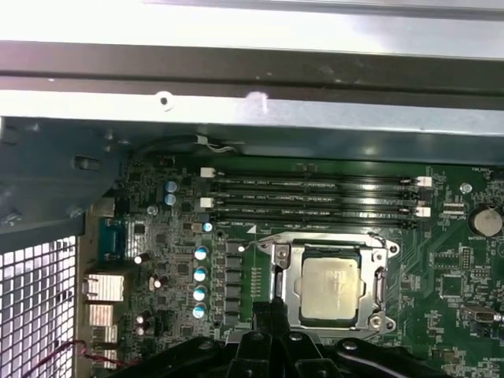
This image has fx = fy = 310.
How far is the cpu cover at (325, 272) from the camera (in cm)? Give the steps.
True size: about 7.4 cm
Edges: (324, 338), (326, 233)
Size in pixels = sqrt((326 - 324)^2 + (338 - 233)^2) = 105 px
Depth = focal length * true size / size in pixels = 310 * 7.4 / 105 = 21.8 cm
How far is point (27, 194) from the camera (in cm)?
11.4
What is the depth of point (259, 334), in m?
0.11
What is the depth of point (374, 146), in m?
0.18
